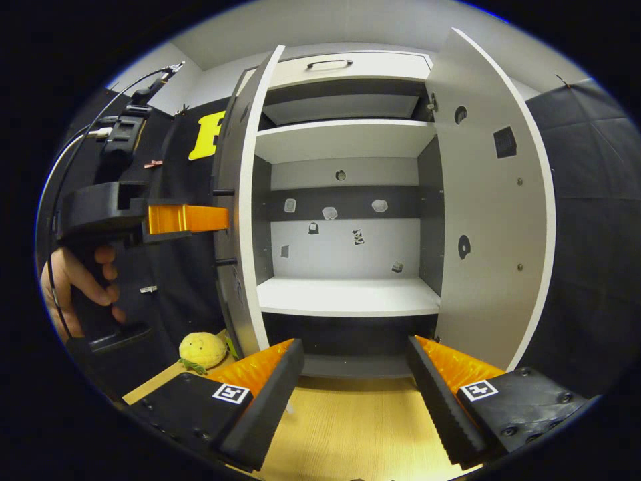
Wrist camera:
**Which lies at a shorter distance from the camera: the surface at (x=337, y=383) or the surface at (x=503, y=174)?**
Closer: the surface at (x=503, y=174)

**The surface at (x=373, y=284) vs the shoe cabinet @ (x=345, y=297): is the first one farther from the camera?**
Yes

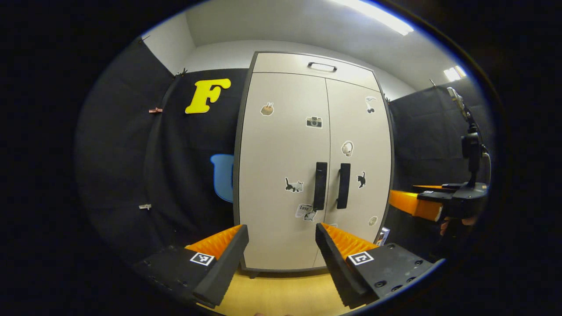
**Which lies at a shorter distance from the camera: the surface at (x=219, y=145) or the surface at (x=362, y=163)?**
Closer: the surface at (x=362, y=163)

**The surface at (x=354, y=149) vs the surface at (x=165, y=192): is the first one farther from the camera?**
No

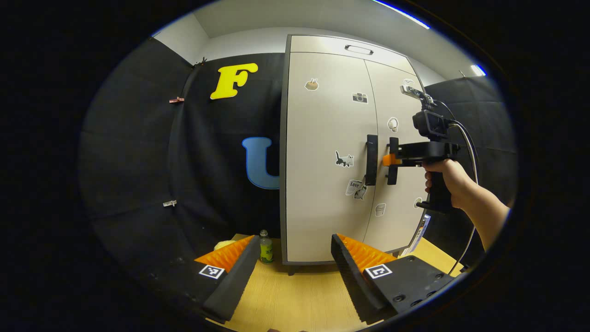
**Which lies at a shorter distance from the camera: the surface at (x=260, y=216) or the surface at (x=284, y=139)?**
Closer: the surface at (x=284, y=139)

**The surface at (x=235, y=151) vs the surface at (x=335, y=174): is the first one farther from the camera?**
Yes

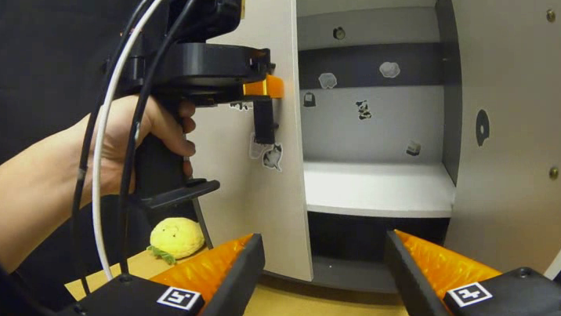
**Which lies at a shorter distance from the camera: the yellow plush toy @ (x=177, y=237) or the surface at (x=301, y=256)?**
Closer: the surface at (x=301, y=256)

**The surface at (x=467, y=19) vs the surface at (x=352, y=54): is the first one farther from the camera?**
No

